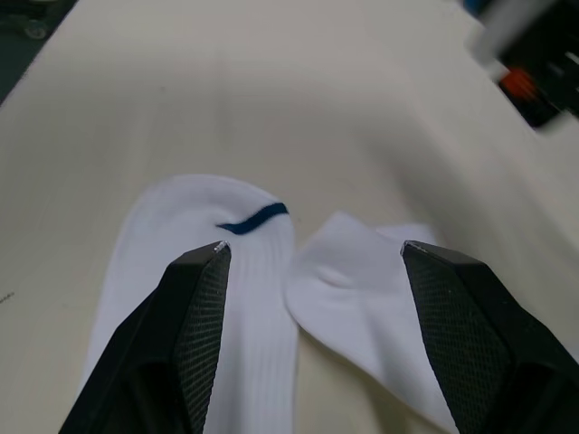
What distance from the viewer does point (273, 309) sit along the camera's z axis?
15.4 centimetres

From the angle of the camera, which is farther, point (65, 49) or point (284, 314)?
point (65, 49)

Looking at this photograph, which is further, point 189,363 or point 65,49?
point 65,49

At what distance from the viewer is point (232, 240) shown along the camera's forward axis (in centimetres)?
17.1

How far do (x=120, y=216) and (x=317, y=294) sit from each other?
99mm

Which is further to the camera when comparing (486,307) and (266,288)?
(266,288)

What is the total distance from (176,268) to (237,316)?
0.251 feet

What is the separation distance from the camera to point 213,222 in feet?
0.572

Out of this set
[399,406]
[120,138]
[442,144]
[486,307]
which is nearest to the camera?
[486,307]

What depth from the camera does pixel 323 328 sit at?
0.155 meters

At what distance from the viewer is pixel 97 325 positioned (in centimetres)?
13.5

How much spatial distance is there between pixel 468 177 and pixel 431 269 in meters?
0.194

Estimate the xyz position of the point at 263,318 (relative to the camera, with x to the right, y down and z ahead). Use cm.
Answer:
(-1.0, 4.3, 15.0)

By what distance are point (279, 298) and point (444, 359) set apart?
0.088 m

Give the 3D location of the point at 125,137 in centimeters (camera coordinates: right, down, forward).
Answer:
(-9.0, -4.4, 19.7)

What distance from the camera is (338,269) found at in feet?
0.573

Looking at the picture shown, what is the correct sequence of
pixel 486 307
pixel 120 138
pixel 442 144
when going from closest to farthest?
1. pixel 486 307
2. pixel 120 138
3. pixel 442 144

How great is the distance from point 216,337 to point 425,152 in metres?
0.219

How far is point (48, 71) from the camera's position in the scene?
8.52 inches

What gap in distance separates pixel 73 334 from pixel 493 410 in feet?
0.445

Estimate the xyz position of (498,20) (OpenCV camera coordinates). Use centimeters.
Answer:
(7.6, -7.1, 12.6)

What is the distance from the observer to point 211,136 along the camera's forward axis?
21.2cm

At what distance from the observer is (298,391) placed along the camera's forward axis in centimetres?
13.7
